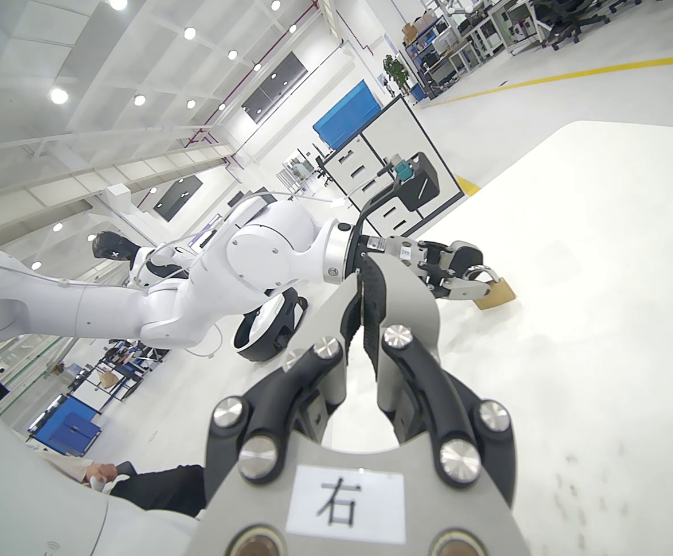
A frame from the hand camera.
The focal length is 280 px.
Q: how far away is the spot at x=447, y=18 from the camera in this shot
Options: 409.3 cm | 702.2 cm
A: 409.3 cm
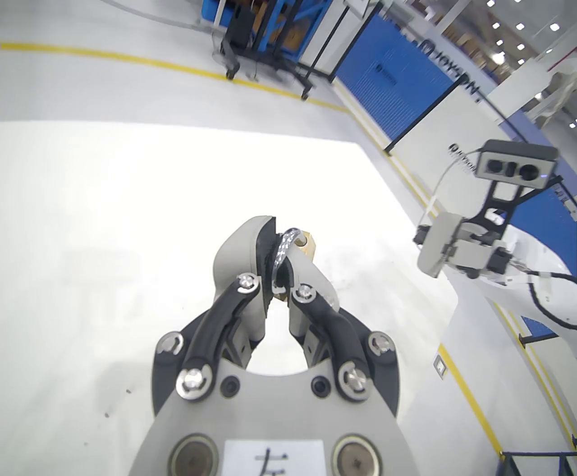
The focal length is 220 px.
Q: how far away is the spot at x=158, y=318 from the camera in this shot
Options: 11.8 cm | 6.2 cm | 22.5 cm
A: 22.5 cm
